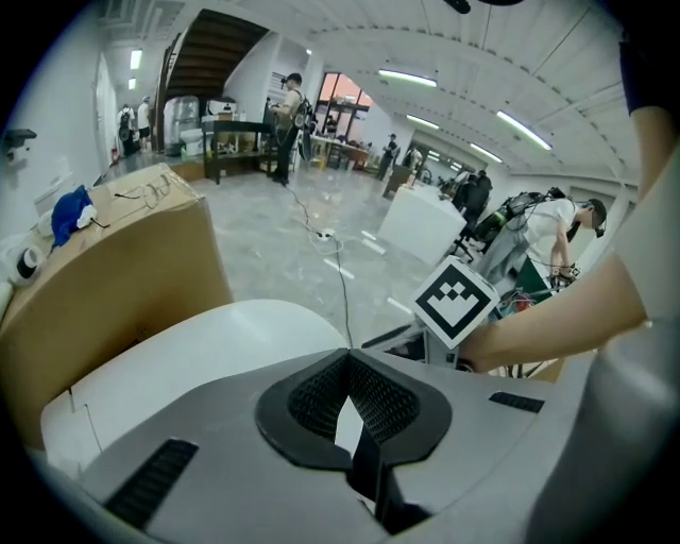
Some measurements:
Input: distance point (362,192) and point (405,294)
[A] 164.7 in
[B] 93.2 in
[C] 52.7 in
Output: [B]
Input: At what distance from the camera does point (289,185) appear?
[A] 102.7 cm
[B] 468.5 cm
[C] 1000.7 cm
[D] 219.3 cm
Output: [D]
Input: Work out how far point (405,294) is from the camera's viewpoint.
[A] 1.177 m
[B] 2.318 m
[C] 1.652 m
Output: [A]
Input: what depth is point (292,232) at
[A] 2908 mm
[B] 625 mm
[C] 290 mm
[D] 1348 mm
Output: [D]
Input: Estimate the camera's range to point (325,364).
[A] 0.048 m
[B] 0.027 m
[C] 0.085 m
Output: [C]
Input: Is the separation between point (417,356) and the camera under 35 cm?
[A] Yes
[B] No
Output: [A]
